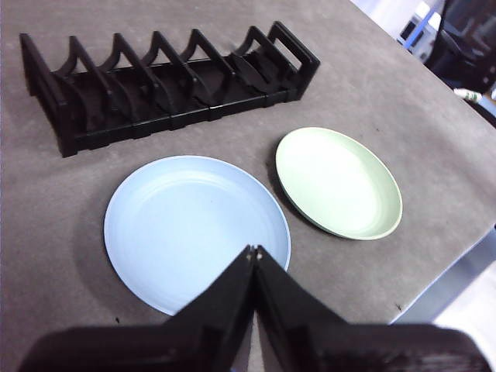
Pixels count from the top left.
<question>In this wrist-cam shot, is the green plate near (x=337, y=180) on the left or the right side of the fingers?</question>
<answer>right</answer>
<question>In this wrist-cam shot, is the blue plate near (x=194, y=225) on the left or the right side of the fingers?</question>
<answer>left</answer>
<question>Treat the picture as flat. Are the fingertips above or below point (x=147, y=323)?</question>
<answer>above</answer>
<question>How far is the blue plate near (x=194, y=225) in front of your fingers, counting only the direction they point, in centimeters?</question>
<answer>24.3</answer>
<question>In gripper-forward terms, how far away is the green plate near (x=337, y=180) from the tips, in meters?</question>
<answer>0.389</answer>
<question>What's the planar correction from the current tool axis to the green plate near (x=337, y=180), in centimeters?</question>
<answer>right by 12.7, down by 10.7</answer>
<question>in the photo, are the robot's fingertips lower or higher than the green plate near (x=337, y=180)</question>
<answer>lower</answer>
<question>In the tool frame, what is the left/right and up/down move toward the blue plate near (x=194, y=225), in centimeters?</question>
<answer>left by 6.7, down by 10.9</answer>
